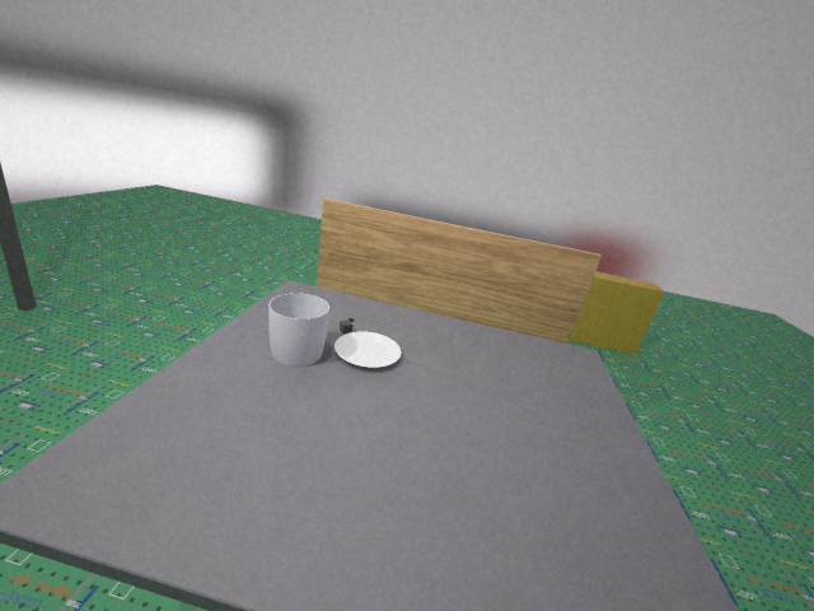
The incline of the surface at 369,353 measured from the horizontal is 0°.
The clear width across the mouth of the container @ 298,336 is 135 mm.
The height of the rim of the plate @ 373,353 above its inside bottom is 13 mm.
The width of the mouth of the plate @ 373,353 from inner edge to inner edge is 168 mm.
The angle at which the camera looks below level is 24°.
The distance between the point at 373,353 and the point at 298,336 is 218 mm.
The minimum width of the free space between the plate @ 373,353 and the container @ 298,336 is 28 mm.
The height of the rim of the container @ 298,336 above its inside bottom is 127 mm.
